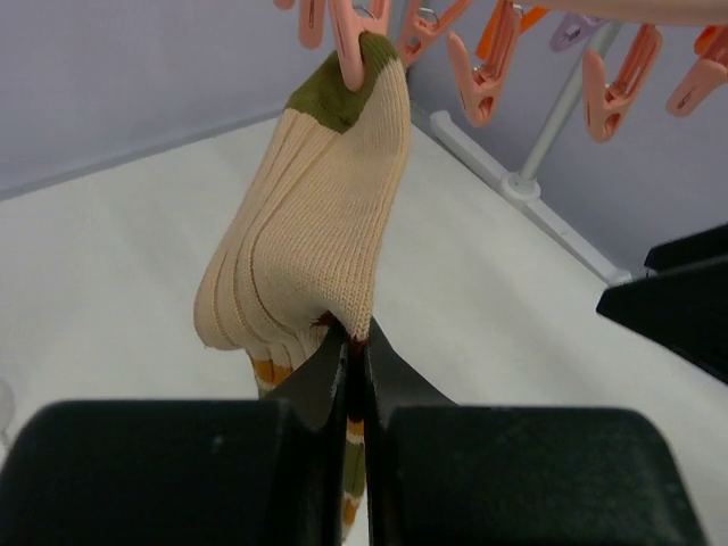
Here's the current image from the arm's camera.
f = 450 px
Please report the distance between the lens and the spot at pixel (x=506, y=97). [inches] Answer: Roughly 24.8 inches.
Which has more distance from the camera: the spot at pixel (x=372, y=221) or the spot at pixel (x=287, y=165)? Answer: The spot at pixel (x=287, y=165).
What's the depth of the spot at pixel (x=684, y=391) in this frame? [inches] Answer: Roughly 17.8 inches.
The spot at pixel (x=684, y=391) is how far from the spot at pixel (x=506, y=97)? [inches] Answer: Roughly 17.0 inches.
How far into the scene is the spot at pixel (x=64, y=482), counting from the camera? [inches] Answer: Roughly 1.2 inches.
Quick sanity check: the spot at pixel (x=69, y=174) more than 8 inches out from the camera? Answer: Yes.
